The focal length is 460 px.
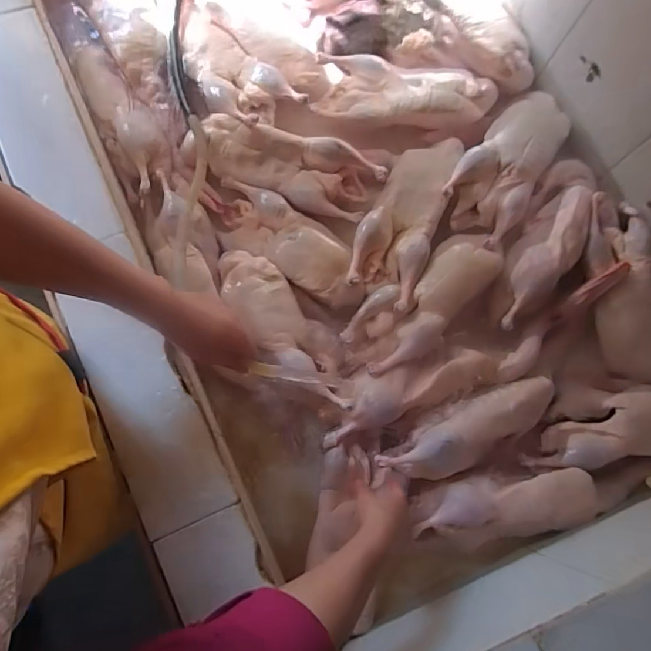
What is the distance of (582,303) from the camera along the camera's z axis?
2.377 ft

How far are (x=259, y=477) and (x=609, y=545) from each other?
44.4 cm

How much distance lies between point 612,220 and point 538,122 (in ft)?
0.624

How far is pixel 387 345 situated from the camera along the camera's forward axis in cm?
67.1

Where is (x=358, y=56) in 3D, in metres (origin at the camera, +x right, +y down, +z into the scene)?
(0.043, -0.427, 0.808)

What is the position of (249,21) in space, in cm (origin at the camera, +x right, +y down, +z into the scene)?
(-13.3, -48.8, 80.0)

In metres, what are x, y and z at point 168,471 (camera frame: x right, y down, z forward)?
(-0.163, 0.151, 0.439)

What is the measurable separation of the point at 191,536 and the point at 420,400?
0.357 metres

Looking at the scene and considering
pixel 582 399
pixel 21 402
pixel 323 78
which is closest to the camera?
pixel 21 402

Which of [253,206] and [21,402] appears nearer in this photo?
[21,402]

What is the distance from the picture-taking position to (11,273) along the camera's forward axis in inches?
13.47

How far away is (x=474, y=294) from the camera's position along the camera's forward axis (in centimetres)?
70.9

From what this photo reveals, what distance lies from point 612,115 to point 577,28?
0.132m

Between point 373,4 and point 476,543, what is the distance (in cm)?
85.8

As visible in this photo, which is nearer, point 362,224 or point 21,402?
point 21,402

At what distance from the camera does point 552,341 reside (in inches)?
28.57

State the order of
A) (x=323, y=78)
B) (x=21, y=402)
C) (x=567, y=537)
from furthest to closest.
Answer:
1. (x=323, y=78)
2. (x=567, y=537)
3. (x=21, y=402)

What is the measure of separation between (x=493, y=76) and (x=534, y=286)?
34.9cm

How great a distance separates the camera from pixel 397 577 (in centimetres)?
65.6

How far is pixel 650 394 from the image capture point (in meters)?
0.688

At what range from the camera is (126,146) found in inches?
27.59

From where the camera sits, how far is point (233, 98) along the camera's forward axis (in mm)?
742
